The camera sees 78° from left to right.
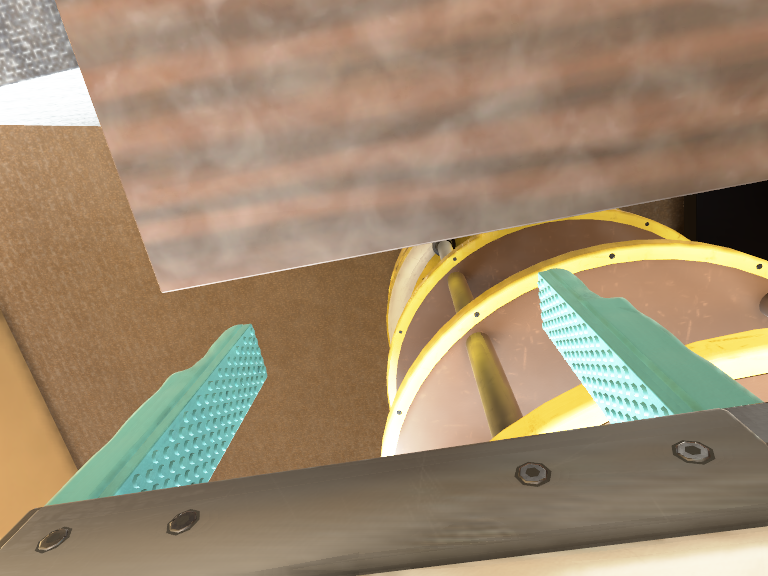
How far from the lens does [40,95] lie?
485 millimetres

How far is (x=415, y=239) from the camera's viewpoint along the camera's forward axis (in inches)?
15.65

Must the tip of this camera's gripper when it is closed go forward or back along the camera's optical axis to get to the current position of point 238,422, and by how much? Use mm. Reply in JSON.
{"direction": "back", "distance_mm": 25}

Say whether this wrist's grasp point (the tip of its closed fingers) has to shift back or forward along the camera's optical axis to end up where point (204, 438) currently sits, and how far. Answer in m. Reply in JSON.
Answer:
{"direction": "back", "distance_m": 0.050}

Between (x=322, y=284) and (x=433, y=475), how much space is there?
1.151m

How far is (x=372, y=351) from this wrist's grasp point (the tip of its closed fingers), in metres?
1.087

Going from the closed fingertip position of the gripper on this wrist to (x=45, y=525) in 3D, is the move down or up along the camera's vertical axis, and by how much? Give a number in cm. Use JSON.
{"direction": "down", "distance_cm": 2.3}

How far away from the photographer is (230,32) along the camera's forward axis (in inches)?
13.92

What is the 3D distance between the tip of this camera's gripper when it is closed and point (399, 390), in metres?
0.376

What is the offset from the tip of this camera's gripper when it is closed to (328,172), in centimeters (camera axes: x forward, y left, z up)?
(19.8, 5.0, 10.8)

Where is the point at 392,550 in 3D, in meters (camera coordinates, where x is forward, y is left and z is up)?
(0.057, -0.001, -0.032)

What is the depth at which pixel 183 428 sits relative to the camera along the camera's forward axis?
126mm

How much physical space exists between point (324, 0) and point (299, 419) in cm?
116.6

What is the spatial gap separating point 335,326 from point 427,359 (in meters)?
0.744

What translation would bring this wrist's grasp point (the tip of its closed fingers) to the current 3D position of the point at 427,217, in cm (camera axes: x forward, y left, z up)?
(20.6, -3.1, 7.3)

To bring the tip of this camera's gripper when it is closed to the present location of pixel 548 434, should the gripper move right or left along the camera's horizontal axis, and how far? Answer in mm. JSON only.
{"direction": "right", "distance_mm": 20}

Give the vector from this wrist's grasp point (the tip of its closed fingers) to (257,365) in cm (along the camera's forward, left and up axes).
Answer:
(0.0, 5.4, -1.5)

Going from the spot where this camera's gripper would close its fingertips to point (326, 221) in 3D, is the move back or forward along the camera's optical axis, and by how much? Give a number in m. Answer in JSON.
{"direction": "forward", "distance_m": 0.211}

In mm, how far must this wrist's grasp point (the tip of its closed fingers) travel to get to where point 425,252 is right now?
790

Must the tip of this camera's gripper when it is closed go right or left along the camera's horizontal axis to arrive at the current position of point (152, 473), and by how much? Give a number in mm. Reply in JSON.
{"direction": "left", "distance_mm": 59}
